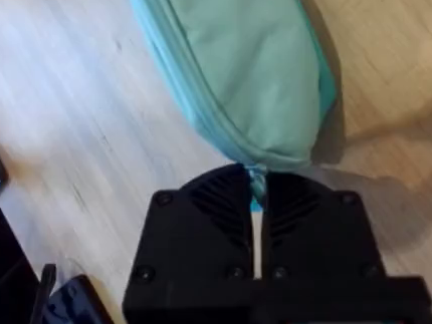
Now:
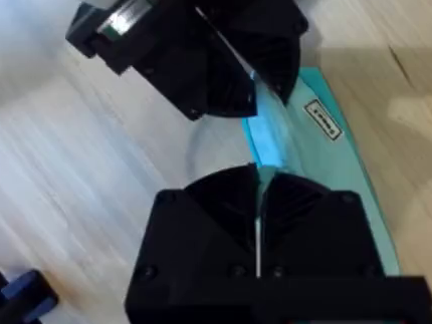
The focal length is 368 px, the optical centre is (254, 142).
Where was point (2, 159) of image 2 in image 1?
out of view
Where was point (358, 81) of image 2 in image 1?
out of view
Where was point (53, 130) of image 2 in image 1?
out of view
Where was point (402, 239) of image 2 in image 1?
[352, 31]
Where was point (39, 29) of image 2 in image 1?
out of view
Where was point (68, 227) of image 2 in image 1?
[9, 87]
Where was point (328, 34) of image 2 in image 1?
out of view
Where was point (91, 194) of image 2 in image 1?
[23, 44]
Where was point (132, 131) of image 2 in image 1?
out of view
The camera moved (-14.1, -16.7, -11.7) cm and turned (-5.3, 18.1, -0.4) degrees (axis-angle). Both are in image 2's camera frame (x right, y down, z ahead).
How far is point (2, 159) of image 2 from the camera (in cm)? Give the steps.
Match in image 1: out of view, so can't triangulate
Depth by eye ≈ 36.3 cm
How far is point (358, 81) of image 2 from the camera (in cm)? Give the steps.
Match in image 1: out of view, so can't triangulate
Depth by eye ≈ 30.1 cm
